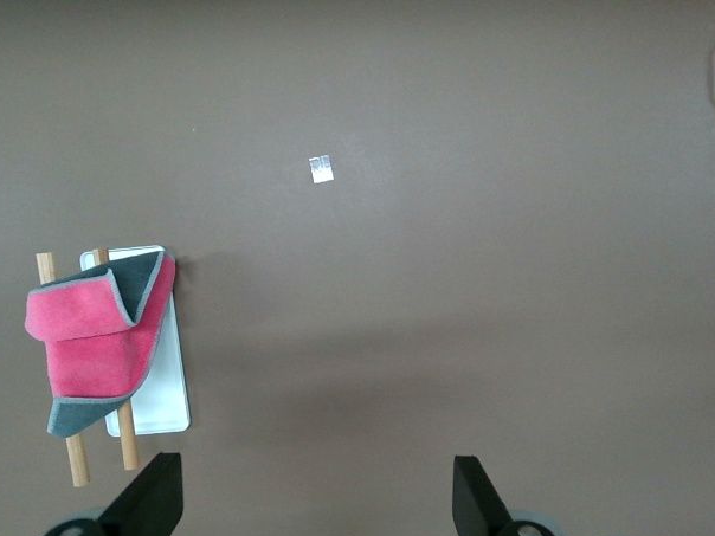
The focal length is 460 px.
[request] Operator check: the cloth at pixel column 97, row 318 left or right of TCP?
1: left
2: right
[reply] 1
[request] Along the direction of approach, how far does the cloth lie ahead of the tips?
1: 28.6 centimetres
2: 40.7 centimetres
[reply] 1
